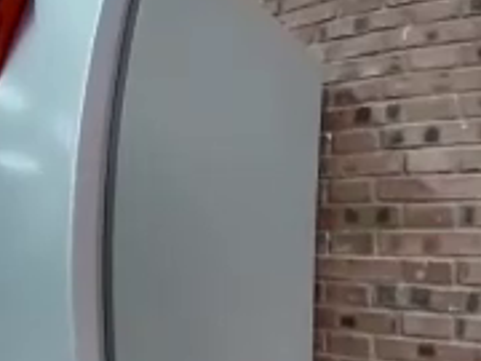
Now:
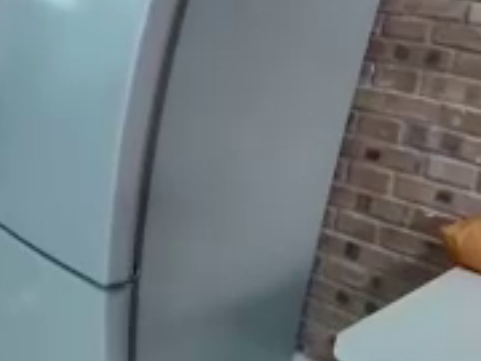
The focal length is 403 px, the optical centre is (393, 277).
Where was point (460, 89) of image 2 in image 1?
[417, 242]
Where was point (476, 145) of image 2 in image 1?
[446, 294]
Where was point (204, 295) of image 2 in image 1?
out of view
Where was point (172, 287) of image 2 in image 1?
out of view
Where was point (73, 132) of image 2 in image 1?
out of view
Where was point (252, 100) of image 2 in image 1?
[207, 337]
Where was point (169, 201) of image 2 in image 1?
out of view
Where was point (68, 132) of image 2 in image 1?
out of view
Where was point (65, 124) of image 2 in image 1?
out of view
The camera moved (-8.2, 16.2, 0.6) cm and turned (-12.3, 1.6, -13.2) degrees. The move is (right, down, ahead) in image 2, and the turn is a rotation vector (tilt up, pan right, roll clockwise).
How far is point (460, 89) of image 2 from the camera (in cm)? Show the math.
Match in image 1: (417, 242)
Lens distortion: too large to triangulate
Estimated depth ≈ 82.6 cm
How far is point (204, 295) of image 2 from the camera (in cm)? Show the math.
Match in image 1: out of view, so can't triangulate
Estimated depth ≈ 60.1 cm
